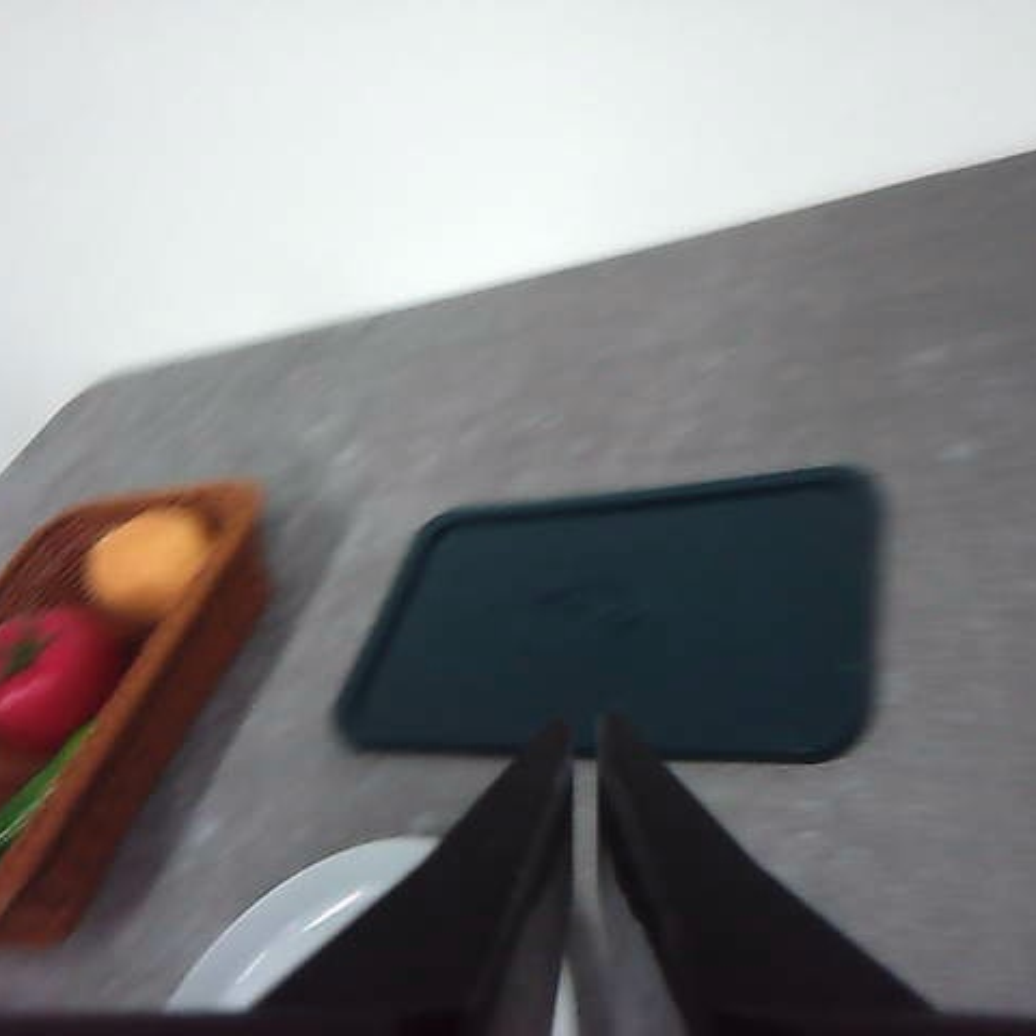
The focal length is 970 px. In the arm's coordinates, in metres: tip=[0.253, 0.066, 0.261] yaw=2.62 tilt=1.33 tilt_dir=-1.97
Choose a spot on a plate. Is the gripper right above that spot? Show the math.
Plate: at (277, 933)
Going straight down, the gripper lands: below the picture
Offset right in the picture: about -0.236 m
Offset up in the picture: about 0.141 m
Picture right, in the arm's axes = (cos(yaw), sin(yaw)) = (cos(2.62), sin(2.62)) = (-0.867, 0.498)
Picture up, in the arm's axes = (-sin(yaw), cos(yaw)) = (-0.498, -0.867)
Move = offset right * picture right + offset up * picture up = -0.236 * (-0.867, 0.498) + 0.141 * (-0.498, -0.867) = (0.134, -0.240) m
Goal = tip + move = (0.253, 0.066) + (0.134, -0.240) = (0.387, -0.174) m
Distance to move = sqrt(0.134^2 + (-0.240)^2) = 0.275 m
Lined up (within 0.02 m)? 0.275 >= 0.02, so no
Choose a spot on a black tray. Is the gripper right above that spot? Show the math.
Black tray: at (704, 614)
Going straight down, the gripper lands: below the picture
Offset right in the picture: about -0.036 m
Offset up in the picture: about 0.253 m
Picture right, in the arm's axes = (cos(yaw), sin(yaw)) = (cos(2.62), sin(2.62)) = (-0.867, 0.498)
Picture up, in the arm's axes = (-sin(yaw), cos(yaw)) = (-0.498, -0.867)
Move = offset right * picture right + offset up * picture up = -0.036 * (-0.867, 0.498) + 0.253 * (-0.498, -0.867) = (-0.095, -0.237) m
Goal = tip + move = (0.253, 0.066) + (-0.095, -0.237) = (0.158, -0.171) m
Distance to move = sqrt((-0.095)^2 + (-0.237)^2) = 0.255 m
Lined up (within 0.02 m)? 0.255 >= 0.02, so no
